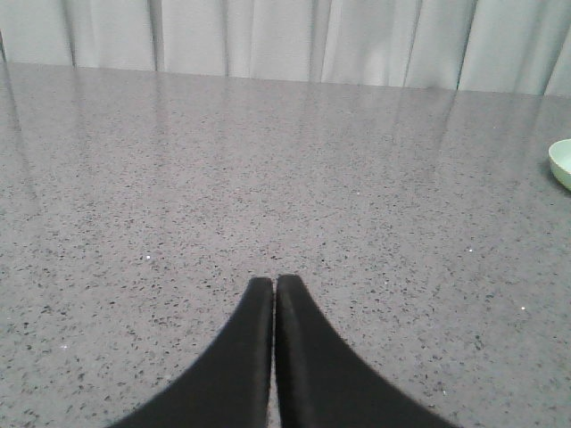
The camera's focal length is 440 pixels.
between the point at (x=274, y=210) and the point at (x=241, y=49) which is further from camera point at (x=241, y=49)
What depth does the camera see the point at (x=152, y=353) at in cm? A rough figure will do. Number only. 22
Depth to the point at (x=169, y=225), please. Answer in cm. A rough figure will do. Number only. 33
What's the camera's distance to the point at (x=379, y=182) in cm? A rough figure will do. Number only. 41
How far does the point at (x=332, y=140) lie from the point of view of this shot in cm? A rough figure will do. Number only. 51
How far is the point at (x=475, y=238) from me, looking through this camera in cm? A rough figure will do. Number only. 33
